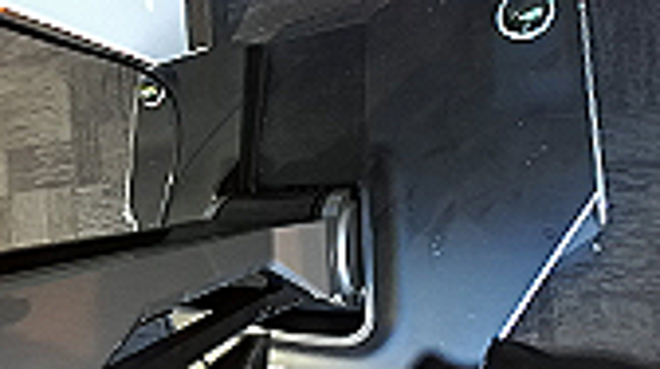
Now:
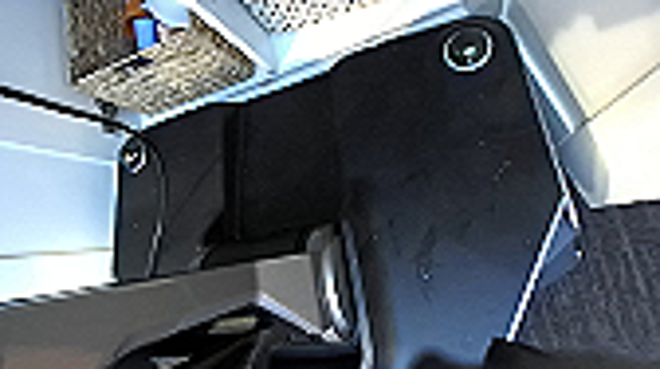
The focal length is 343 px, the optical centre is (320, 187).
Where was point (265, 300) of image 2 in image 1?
[278, 266]
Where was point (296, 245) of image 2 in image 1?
[312, 209]
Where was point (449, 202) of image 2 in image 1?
[475, 181]
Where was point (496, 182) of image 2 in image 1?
[528, 167]
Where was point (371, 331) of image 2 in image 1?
[375, 298]
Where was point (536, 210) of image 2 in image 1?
[564, 201]
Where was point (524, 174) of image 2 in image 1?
[560, 163]
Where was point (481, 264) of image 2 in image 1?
[496, 249]
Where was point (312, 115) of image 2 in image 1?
[341, 68]
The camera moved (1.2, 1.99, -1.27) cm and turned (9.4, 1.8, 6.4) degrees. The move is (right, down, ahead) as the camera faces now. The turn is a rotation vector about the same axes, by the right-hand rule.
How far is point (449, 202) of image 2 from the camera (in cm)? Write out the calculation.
Same point in image 1: (475, 181)
Lens distortion: small
With the camera's turn undone = (475, 181) rotated by (-9.4, -1.8, -6.4) degrees = (465, 221)
Shift in y = 221 - 202 = 19 px
Pixels from centre = 221 - 187 = 34 px
Depth = (focal length * move down - pixels from centre * move ahead) / shift = (343 * 1.99 - 34 * (-1.27)) / 19 = (682.57 - (-43.18)) / 19 = 725.75 / 19 = 38.2 cm
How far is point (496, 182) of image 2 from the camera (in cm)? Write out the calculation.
Same point in image 1: (528, 167)
Lens distortion: small
With the camera's turn undone = (528, 167) rotated by (-9.4, -1.8, -6.4) degrees = (513, 201)
Shift in y = 201 - 182 = 19 px
Pixels from centre = 201 - 187 = 14 px
Depth = (focal length * move down - pixels from centre * move ahead) / shift = (343 * 1.99 - 14 * (-1.27)) / 19 = (682.57 - (-17.78)) / 19 = 700.35 / 19 = 36.9 cm
